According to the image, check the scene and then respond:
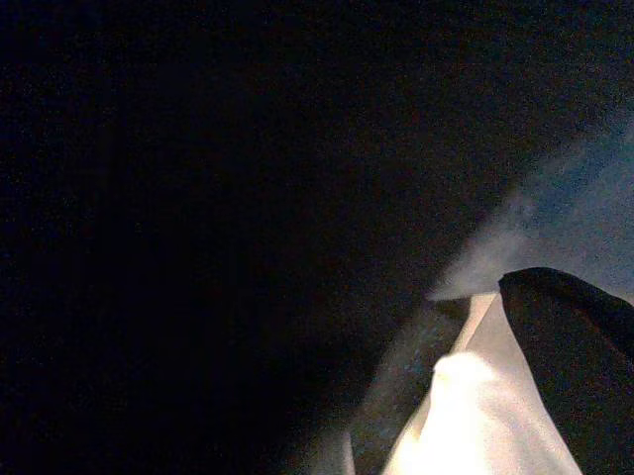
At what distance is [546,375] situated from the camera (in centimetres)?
8.4

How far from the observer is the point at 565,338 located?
0.080m

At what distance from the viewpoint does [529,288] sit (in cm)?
8.4

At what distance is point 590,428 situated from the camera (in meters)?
0.073

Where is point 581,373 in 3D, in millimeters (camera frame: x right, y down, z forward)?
(48, 26, 73)

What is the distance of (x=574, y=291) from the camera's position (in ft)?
0.255

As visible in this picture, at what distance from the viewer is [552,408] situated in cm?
8.3

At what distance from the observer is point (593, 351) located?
69 millimetres

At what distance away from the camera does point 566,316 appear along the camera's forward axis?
0.280 feet

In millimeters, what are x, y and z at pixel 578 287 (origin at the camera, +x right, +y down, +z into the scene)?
(51, 11, 78)

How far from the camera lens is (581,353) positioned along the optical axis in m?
0.073

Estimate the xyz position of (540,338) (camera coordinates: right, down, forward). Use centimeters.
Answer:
(4.8, 2.3, 8.6)
